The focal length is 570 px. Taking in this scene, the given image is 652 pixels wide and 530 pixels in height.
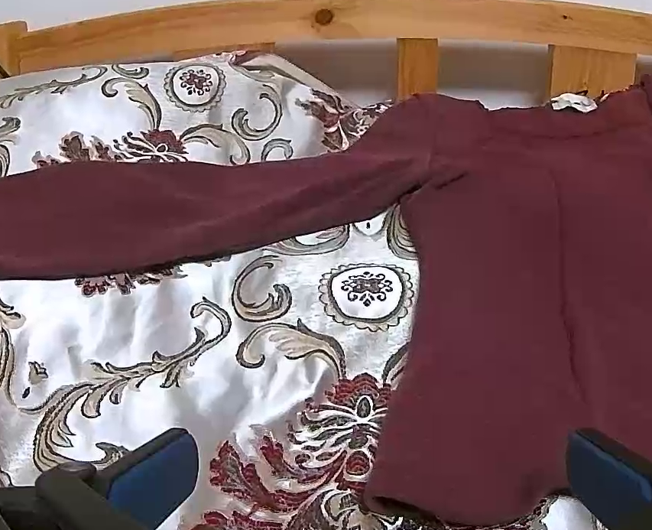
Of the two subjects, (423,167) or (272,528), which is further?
(423,167)

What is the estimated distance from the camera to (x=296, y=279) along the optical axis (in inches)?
15.82

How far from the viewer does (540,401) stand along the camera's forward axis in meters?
0.28

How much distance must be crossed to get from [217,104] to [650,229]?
0.41 m

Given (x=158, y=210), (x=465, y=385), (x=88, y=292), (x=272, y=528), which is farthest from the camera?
(x=158, y=210)

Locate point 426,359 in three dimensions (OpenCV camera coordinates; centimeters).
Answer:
(5.6, 5.2, 31.3)

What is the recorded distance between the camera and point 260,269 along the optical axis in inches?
16.36

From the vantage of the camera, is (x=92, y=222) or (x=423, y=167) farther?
(x=423, y=167)

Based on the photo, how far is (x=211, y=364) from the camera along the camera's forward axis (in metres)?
0.34

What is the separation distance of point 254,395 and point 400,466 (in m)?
0.10

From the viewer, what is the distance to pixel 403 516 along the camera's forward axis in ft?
0.77

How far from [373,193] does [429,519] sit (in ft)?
0.98

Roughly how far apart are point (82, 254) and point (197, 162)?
0.485 feet

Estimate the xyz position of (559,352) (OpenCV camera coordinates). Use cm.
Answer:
(14.0, 5.2, 32.1)

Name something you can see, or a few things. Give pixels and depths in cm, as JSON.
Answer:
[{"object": "wooden bed rail", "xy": [376, 17], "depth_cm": 59.8}, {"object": "floral satin bedspread", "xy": [108, 347], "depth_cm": 33.6}]

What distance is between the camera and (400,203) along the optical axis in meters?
0.47

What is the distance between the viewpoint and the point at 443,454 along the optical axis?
0.838 ft

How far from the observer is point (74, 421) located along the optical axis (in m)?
0.28
